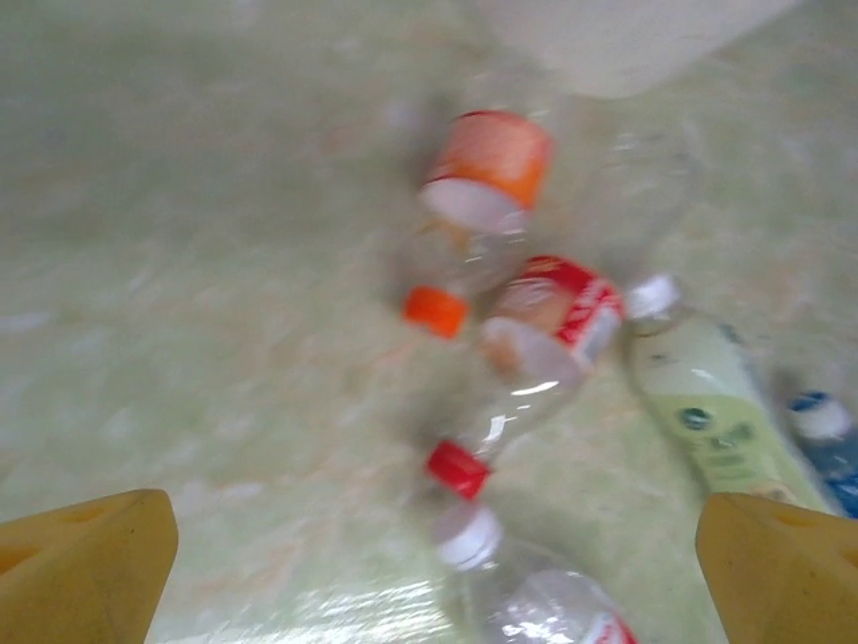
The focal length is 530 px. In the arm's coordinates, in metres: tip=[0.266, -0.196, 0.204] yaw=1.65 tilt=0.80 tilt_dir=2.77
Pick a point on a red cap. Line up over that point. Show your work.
Red cap: at (451, 463)
Going straight down, the gripper lands at: (286, 445)
Offset right in the picture ≈ 0.071 m
Offset up in the picture ≈ -0.007 m
Picture right, in the arm's axes = (cos(yaw), sin(yaw)) = (cos(1.65), sin(1.65)) = (-0.079, 0.997)
Picture up, in the arm's axes = (-sin(yaw), cos(yaw)) = (-0.997, -0.079)
Move = offset right * picture right + offset up * picture up = 0.071 * (-0.079, 0.997) + (-0.007) * (-0.997, -0.079) = (0.001, 0.071) m
Target = tip + move = (0.266, -0.196) + (0.001, 0.071) = (0.267, -0.125) m
Distance to move = sqrt(0.001^2 + 0.071^2) = 0.071 m
Lined up to begin with (within 0.02 m)? 0.071 >= 0.02, so no
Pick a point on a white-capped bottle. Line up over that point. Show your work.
White-capped bottle: at (523, 593)
Going straight down, the gripper lands at: (286, 445)
Offset right in the picture ≈ 0.110 m
Offset up in the picture ≈ -0.069 m
Picture right, in the arm's axes = (cos(yaw), sin(yaw)) = (cos(1.65), sin(1.65)) = (-0.079, 0.997)
Picture up, in the arm's axes = (-sin(yaw), cos(yaw)) = (-0.997, -0.079)
Move = offset right * picture right + offset up * picture up = 0.110 * (-0.079, 0.997) + (-0.069) * (-0.997, -0.079) = (0.060, 0.115) m
Target = tip + move = (0.266, -0.196) + (0.060, 0.115) = (0.326, -0.081) m
Distance to move = sqrt(0.060^2 + 0.115^2) = 0.130 m
Lined up to begin with (within 0.02 m)? 0.130 >= 0.02, so no
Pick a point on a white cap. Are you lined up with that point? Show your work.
White cap: at (469, 533)
Going straight down, the gripper lands at: (286, 445)
Offset right in the picture ≈ 0.078 m
Offset up in the picture ≈ -0.038 m
Picture right, in the arm's axes = (cos(yaw), sin(yaw)) = (cos(1.65), sin(1.65)) = (-0.079, 0.997)
Picture up, in the arm's axes = (-sin(yaw), cos(yaw)) = (-0.997, -0.079)
Move = offset right * picture right + offset up * picture up = 0.078 * (-0.079, 0.997) + (-0.038) * (-0.997, -0.079) = (0.032, 0.081) m
Target = tip + move = (0.266, -0.196) + (0.032, 0.081) = (0.298, -0.115) m
Distance to move = sqrt(0.032^2 + 0.081^2) = 0.087 m
Lined up (within 0.02 m)? 0.087 >= 0.02, so no
